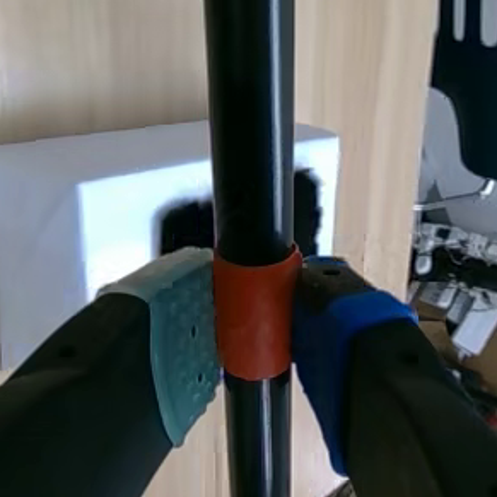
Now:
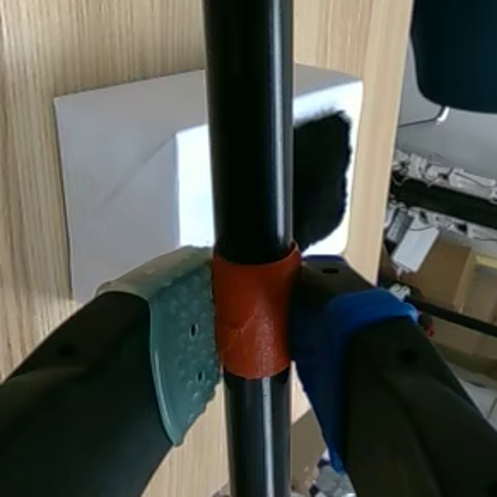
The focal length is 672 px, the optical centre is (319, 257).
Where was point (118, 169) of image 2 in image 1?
[28, 225]
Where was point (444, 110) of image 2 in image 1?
[489, 183]
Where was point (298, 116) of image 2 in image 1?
hidden
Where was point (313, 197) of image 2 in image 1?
hidden
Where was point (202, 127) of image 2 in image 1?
[111, 178]
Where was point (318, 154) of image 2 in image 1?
hidden
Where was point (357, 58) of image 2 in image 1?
[363, 122]
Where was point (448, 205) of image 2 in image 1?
out of view
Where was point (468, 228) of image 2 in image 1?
out of view
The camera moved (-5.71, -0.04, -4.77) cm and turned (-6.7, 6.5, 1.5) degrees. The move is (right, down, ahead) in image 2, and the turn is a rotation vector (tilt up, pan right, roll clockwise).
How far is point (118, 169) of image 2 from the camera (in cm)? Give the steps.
In image 1: (28, 225)
Lens distortion: small
With the camera's turn undone = (28, 225) rotated by (6.7, -6.5, -1.5) degrees = (-74, 150)
Parallax in x = -74 - 118 = -192 px
Pixels from centre = -74 - 319 = -393 px
Depth = (focal length * move right - pixels from centre * move ahead) / parallax = (672 * (-5.71) - (-393) * (-4.77)) / (-192) = (-3837.12 - 1874.61) / (-192) = -5711.73 / (-192) = 29.7 cm
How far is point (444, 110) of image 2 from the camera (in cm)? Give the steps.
In image 1: (489, 183)
Lens distortion: small
With the camera's turn undone = (489, 183) rotated by (6.7, -6.5, -1.5) degrees = (409, 101)
Parallax in x = 409 - 444 = -35 px
Pixels from centre = 409 - 319 = 90 px
Depth = (focal length * move right - pixels from centre * move ahead) / parallax = (672 * (-5.71) - 90 * (-4.77)) / (-35) = (-3837.12 - (-429.3)) / (-35) = -3407.82 / (-35) = 97.4 cm
